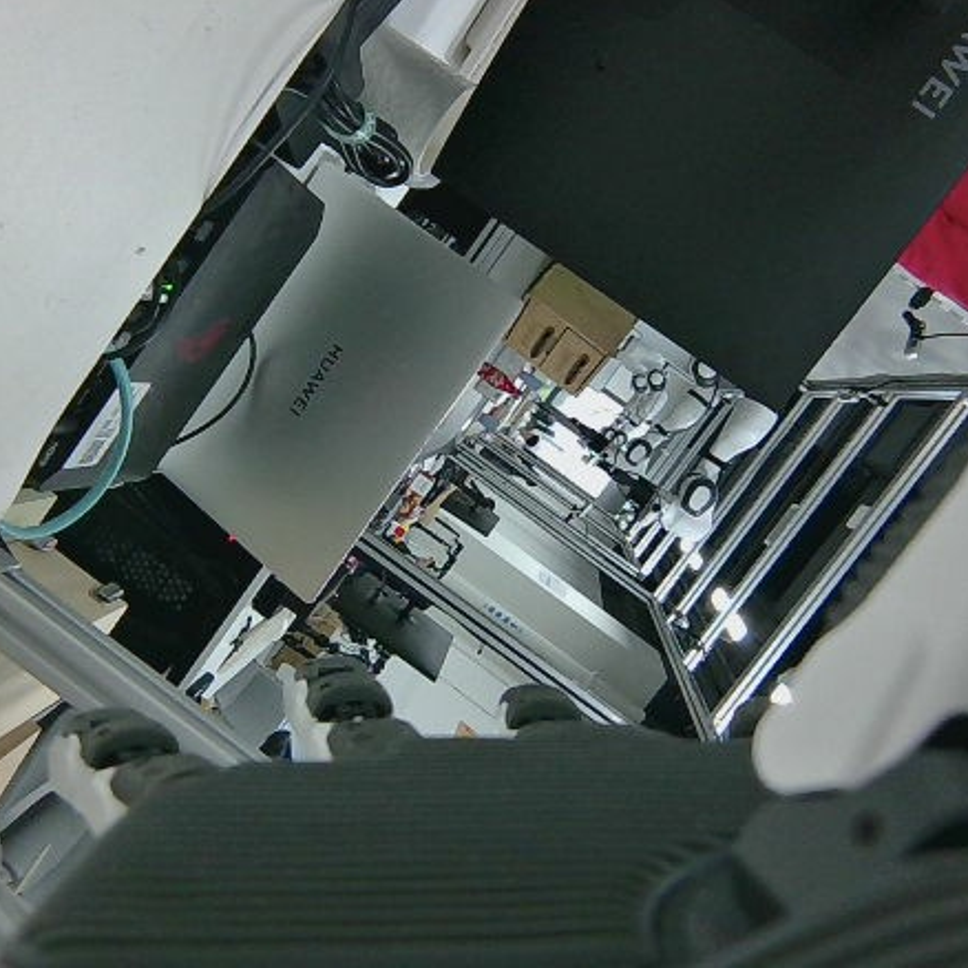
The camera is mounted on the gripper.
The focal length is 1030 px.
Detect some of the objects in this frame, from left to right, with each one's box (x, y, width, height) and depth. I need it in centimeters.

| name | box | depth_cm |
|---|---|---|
| silver laptop | [161, 170, 361, 429] | 84.8 |
| black cable | [318, 82, 95, 106] | 68.9 |

